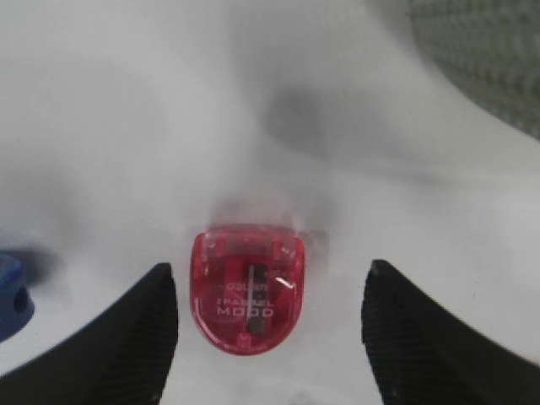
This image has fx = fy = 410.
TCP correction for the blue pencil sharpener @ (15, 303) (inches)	left 3, down 1
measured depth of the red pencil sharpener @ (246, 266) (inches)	5
